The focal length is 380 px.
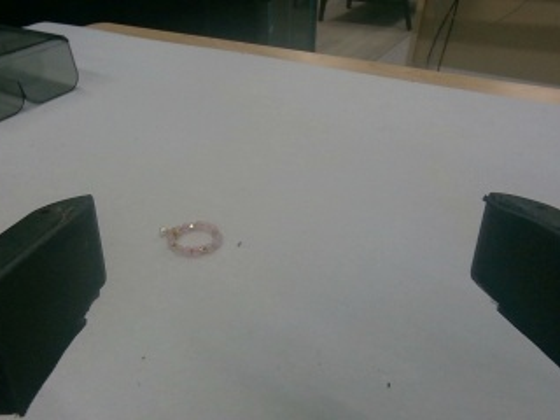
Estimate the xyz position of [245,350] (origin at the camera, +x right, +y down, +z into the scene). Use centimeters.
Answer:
(-1.4, 5.7, 15.3)

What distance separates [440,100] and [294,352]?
28.1cm

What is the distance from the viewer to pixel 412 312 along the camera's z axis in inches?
6.62

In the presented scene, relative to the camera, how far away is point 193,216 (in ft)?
0.720

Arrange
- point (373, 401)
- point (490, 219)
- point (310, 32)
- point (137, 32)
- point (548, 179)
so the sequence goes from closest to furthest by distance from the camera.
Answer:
1. point (490, 219)
2. point (373, 401)
3. point (548, 179)
4. point (137, 32)
5. point (310, 32)

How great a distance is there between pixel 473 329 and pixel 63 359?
0.168m

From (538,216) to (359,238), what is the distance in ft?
0.423

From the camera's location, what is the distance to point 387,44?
2788mm

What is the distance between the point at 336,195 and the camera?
0.771 ft

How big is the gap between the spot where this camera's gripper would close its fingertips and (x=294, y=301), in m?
0.069

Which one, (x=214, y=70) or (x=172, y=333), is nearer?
(x=172, y=333)

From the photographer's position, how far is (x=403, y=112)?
1.063 feet

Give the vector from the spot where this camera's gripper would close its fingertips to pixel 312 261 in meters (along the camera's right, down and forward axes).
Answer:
(0.013, 0.019, 0.079)

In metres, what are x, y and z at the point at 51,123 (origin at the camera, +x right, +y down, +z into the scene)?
(-0.197, -0.075, 0.316)

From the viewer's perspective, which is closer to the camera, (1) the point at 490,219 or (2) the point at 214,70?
(1) the point at 490,219

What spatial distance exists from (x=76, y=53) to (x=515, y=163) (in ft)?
1.650

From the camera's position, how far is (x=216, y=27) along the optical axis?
143.1 cm

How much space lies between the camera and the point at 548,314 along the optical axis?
0.073 meters

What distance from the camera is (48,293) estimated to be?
65mm

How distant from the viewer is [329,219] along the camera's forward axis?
21.7 cm

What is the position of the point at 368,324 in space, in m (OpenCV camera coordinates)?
(0.037, 0.049, 0.163)

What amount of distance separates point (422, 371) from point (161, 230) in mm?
144

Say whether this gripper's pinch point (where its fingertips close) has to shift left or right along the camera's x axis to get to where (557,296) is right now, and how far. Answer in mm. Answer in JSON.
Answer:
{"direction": "right", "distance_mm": 47}

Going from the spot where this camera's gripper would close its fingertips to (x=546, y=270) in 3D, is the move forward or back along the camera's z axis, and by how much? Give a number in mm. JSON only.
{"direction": "back", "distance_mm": 40}

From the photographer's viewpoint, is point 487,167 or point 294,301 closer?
point 294,301

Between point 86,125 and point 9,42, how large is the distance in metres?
0.167

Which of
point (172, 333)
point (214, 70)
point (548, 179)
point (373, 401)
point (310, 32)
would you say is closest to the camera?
point (373, 401)
